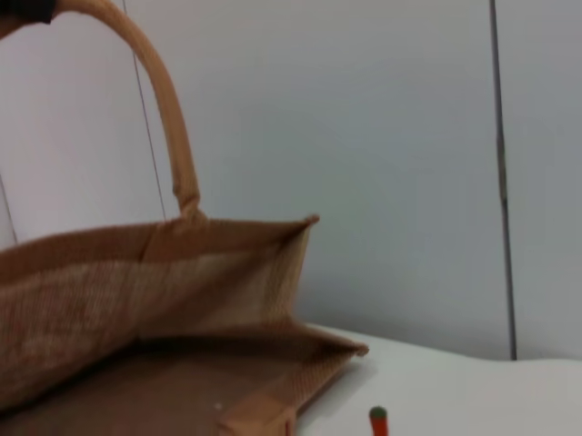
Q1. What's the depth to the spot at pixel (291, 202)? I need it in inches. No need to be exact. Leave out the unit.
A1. 20

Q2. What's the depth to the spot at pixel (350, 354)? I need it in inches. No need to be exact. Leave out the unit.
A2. 16

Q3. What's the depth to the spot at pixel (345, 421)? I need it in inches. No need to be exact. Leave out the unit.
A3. 14

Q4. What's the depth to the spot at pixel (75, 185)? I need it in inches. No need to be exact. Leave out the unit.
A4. 31

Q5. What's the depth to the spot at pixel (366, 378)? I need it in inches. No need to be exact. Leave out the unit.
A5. 16

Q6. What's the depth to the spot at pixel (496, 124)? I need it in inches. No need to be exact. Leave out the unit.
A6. 14

